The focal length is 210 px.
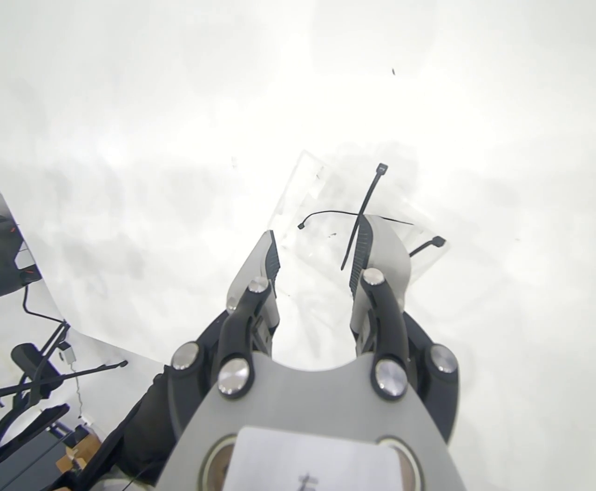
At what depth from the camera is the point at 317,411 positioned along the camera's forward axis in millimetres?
52

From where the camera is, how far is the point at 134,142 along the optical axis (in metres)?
0.211

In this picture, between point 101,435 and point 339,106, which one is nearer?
point 339,106

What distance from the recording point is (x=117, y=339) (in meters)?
0.343

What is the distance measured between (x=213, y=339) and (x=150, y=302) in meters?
0.285

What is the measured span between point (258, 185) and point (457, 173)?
5.79 inches

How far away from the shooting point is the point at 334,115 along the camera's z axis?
0.476 feet

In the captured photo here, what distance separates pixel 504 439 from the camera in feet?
0.542

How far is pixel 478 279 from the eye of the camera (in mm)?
143

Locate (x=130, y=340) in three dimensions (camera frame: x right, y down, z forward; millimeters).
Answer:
(-294, 176, 329)

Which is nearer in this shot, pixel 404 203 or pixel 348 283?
pixel 404 203

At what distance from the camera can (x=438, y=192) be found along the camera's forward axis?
0.138 meters

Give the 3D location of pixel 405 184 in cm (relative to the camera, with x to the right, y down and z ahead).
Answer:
(6.2, -3.1, 14.3)

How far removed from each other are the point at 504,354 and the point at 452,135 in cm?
15.9

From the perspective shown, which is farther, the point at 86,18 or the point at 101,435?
the point at 101,435

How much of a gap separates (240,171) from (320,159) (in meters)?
0.074

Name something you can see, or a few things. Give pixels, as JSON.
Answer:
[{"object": "clear tray", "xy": [302, 186]}, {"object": "straight zip tie", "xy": [372, 189]}, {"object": "thin curved zip tie", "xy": [330, 212]}]

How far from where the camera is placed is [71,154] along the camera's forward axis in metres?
0.249
